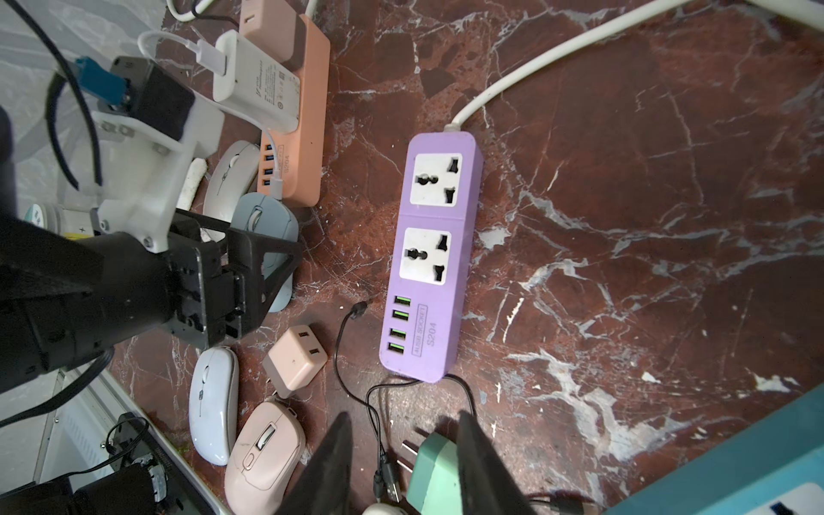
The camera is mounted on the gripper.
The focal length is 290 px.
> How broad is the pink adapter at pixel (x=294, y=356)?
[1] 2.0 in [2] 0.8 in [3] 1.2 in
[1]
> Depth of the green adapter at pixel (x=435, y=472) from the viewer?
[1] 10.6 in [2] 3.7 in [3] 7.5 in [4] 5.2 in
[3]
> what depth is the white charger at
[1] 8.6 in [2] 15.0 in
[1]
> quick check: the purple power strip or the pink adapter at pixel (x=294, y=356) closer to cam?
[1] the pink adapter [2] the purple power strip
[2]
